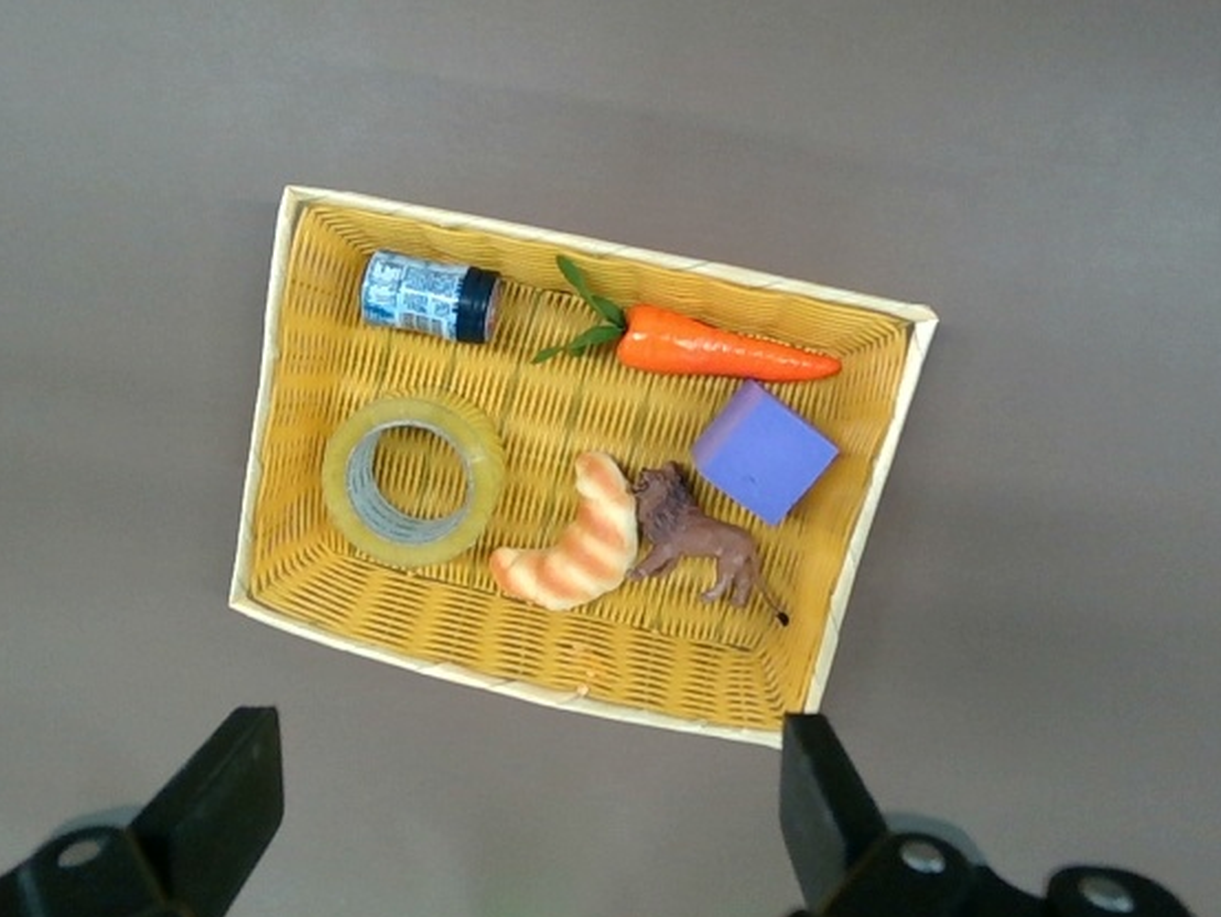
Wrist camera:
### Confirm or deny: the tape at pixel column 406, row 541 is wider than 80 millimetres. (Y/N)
Y

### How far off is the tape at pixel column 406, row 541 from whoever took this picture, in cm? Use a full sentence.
From the viewpoint of this photo, the tape at pixel column 406, row 541 is 55.2 centimetres away.

